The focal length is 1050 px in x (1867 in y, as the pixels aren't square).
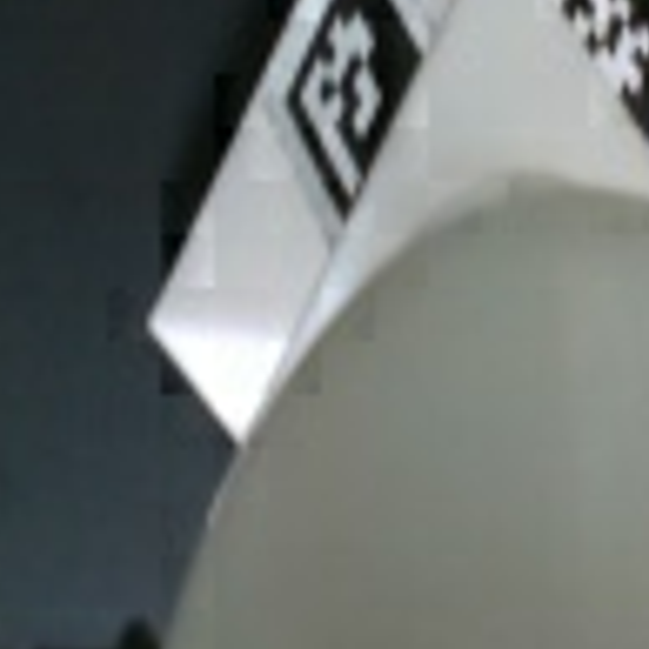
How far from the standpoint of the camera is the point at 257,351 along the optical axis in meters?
0.183

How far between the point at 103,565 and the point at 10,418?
0.023 m

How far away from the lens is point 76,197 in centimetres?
19.8

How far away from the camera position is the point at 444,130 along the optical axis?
12.7 cm

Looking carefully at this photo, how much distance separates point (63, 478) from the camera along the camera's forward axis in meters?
0.208

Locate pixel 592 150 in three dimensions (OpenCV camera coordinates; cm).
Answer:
(3.3, -1.2, 12.6)

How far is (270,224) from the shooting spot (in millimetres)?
180

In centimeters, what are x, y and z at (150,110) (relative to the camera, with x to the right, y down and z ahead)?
(-3.1, -2.2, 19.5)

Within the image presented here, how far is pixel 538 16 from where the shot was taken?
12.4 cm

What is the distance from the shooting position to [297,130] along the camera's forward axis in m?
0.178

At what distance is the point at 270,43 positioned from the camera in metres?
0.190

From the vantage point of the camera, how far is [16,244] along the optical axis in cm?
20.1

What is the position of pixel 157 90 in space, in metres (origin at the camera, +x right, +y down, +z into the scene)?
(-0.029, -0.024, 0.194)

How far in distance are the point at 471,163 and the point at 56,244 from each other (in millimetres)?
98
